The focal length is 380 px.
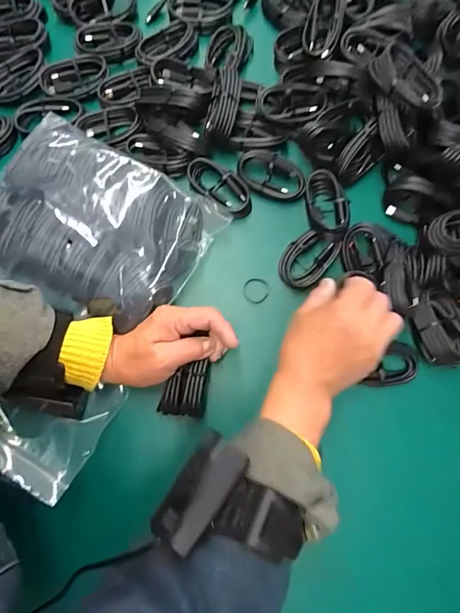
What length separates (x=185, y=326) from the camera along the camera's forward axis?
0.322 m

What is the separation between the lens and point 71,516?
1.200 feet

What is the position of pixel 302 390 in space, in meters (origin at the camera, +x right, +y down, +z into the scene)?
(0.055, 0.063, 0.287)

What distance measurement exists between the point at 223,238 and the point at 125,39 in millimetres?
250

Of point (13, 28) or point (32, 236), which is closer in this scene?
point (32, 236)

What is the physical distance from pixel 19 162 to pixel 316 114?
302 millimetres

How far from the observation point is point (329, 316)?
29.6 centimetres

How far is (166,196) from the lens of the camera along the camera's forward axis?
38.2 centimetres

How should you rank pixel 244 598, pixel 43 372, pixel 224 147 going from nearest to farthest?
pixel 244 598
pixel 43 372
pixel 224 147

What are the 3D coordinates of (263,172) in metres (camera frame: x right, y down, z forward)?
(0.037, -0.148, 0.418)

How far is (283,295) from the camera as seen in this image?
15.74 inches

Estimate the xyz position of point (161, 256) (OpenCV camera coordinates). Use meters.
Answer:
(-0.064, -0.047, 0.356)

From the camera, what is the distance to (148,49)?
0.434 m

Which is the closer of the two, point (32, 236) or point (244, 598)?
point (244, 598)

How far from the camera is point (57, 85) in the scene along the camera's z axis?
1.398 ft

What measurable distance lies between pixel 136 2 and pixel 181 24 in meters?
0.070

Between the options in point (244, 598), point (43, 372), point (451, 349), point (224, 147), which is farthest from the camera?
point (224, 147)

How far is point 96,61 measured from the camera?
425 mm

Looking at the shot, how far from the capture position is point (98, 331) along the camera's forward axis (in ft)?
1.094

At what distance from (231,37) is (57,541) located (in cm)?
55.7

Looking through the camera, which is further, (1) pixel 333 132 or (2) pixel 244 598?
(1) pixel 333 132

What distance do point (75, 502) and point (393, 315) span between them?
345mm

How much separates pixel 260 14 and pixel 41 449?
543 millimetres
